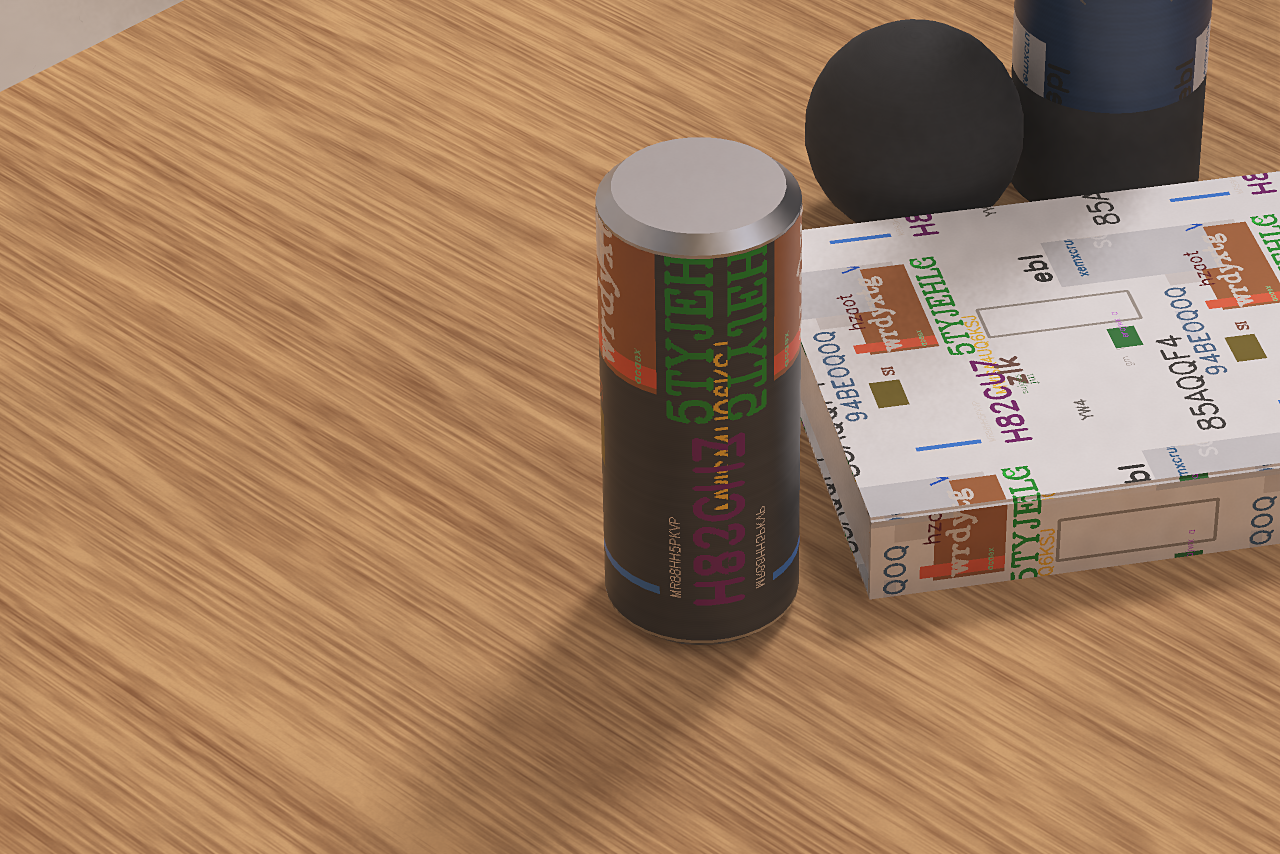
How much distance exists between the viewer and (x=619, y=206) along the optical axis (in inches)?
42.33

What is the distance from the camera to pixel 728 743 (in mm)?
1112

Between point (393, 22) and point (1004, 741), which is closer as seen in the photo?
point (1004, 741)

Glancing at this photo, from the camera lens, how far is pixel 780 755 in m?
1.11

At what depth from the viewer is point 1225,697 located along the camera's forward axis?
1.12 meters

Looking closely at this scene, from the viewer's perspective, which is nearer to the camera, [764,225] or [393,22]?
[764,225]

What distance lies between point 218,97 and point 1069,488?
1.173ft

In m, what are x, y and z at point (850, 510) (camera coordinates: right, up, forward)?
(0.059, -0.023, 1.180)

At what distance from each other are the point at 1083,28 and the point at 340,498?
26.7 centimetres

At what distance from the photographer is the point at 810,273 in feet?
4.06

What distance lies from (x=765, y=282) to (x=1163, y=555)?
0.16 metres

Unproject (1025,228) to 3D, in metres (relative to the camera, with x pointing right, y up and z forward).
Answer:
(0.114, 0.059, 1.255)

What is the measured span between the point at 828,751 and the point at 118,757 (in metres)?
0.19

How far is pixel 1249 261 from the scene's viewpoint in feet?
4.07

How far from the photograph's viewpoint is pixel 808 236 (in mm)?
1253

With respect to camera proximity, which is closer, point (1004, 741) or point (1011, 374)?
point (1004, 741)

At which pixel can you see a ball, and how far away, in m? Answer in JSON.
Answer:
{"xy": [913, 123], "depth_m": 1.255}

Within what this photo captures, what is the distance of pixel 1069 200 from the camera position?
1266mm
